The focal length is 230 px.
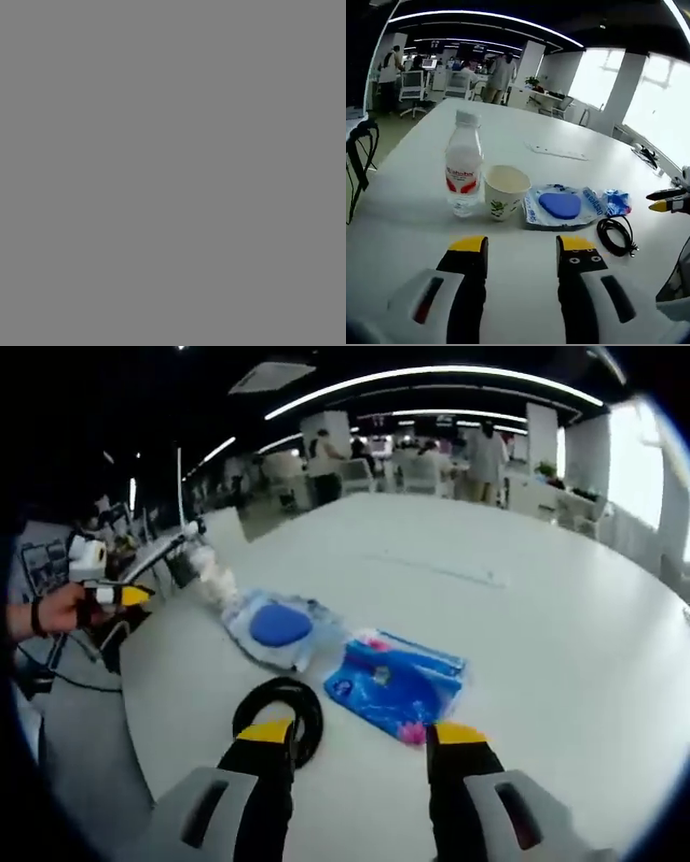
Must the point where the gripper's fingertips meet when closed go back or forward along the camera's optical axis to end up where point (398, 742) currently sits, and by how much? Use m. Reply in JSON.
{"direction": "forward", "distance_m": 0.057}

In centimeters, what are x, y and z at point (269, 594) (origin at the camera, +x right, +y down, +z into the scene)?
(-15.2, -3.4, 38.4)

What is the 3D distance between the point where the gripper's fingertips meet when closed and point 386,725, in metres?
0.086

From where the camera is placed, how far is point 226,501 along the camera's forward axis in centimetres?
365.1

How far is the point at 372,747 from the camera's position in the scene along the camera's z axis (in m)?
0.184

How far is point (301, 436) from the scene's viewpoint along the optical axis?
10.127 ft

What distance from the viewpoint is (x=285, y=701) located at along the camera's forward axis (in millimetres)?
229

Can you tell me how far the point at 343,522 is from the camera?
26.80 inches

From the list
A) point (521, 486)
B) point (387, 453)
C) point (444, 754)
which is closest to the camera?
point (444, 754)

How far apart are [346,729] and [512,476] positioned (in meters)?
3.167

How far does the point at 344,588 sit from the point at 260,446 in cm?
462.0

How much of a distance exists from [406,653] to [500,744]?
14.2 cm

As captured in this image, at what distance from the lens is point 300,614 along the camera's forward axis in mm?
330

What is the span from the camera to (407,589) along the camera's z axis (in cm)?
36.2

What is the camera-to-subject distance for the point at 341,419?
101.66 inches

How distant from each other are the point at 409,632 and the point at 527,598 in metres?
0.223

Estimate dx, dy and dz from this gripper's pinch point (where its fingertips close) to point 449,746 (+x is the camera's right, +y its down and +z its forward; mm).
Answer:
(25, -3, -54)

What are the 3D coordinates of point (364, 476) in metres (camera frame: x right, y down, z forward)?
(0.099, -1.699, 2.454)

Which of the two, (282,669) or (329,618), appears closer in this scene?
(282,669)

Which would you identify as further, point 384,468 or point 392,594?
point 384,468

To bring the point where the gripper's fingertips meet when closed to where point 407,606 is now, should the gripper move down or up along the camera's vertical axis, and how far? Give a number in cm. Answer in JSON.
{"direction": "up", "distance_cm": 6.6}

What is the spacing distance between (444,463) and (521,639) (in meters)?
2.687

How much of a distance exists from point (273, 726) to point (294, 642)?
200mm

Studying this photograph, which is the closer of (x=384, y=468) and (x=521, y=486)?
(x=521, y=486)

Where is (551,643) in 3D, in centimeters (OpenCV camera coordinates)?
(27.1, 4.1, 22.8)

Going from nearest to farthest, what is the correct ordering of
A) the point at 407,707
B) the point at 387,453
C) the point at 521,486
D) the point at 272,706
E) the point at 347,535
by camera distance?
1. the point at 407,707
2. the point at 272,706
3. the point at 347,535
4. the point at 521,486
5. the point at 387,453

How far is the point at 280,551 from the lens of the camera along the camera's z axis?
1.889ft
